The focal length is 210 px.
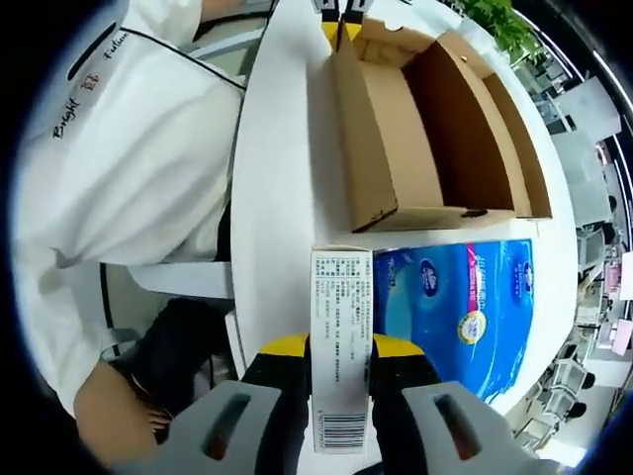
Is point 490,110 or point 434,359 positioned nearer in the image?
point 434,359

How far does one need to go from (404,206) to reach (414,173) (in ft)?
0.45

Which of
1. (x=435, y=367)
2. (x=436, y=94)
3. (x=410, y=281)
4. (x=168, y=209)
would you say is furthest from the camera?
(x=436, y=94)

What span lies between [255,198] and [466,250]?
0.597ft

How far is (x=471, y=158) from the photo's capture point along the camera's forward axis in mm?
194

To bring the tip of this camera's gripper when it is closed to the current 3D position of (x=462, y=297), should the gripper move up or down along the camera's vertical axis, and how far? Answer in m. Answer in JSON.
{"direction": "up", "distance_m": 0.026}

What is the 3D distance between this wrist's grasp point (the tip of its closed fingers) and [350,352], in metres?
0.05

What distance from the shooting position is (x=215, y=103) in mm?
189

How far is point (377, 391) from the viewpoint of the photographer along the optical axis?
0.07m

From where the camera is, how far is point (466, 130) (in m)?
0.19

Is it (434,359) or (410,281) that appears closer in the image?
(434,359)

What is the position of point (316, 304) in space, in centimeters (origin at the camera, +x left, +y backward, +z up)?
(0.7, -8.6, -2.7)

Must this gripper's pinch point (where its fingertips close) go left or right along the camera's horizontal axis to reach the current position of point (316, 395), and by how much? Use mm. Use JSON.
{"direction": "left", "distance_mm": 19}

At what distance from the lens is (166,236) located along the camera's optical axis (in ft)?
0.69

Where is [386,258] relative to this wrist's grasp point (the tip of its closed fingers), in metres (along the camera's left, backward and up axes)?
(-0.033, -0.043, 0.041)

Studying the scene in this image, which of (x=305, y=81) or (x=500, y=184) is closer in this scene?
(x=500, y=184)

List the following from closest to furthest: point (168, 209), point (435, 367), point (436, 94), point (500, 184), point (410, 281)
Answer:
point (435, 367), point (410, 281), point (500, 184), point (168, 209), point (436, 94)

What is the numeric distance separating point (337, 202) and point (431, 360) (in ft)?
0.54

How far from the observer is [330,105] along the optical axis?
221mm

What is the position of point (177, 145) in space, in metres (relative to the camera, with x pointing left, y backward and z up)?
(0.173, -0.163, 0.106)

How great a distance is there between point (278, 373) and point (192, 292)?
10.25 inches

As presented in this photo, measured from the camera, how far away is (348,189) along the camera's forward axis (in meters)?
0.21

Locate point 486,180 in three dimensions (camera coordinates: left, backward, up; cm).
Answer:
(-16.9, -17.9, 6.7)

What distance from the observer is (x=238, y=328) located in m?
0.17

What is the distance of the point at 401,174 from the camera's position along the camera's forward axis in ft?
0.74

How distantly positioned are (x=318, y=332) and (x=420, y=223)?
0.446ft

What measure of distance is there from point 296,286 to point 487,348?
0.541ft
